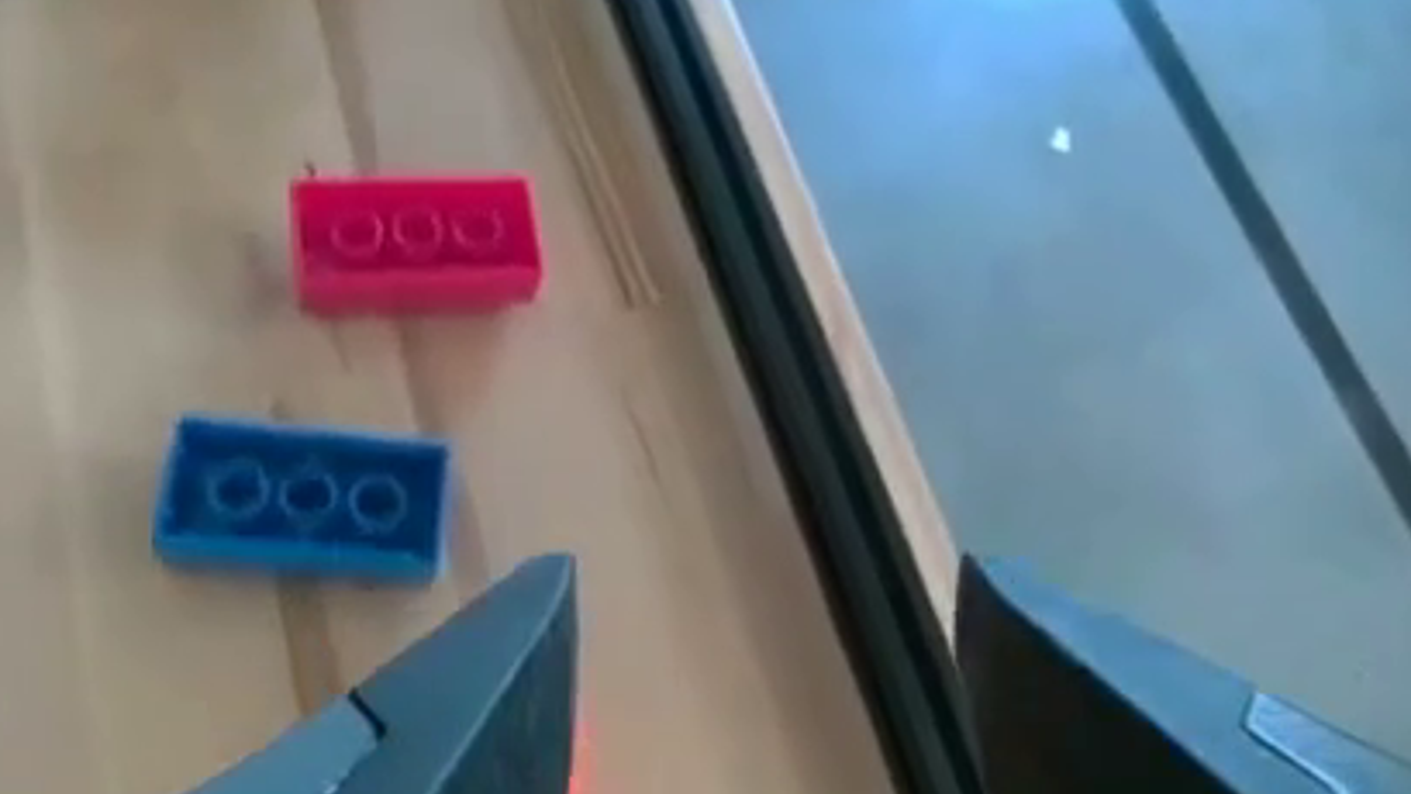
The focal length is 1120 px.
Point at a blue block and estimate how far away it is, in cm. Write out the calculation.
Position in the image: (294, 502)
Endpoints: (160, 487), (445, 513)
Size in the image = √((445 − 160)² + (513 − 487)²) = 286 px
Real size ≈ 6.5 cm
Distance = focal length × real size / size in the image = 1120 × 6.5 / 286 = 25.5 cm
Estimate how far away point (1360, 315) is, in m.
1.71
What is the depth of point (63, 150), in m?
0.31
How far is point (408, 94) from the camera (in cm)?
34.7
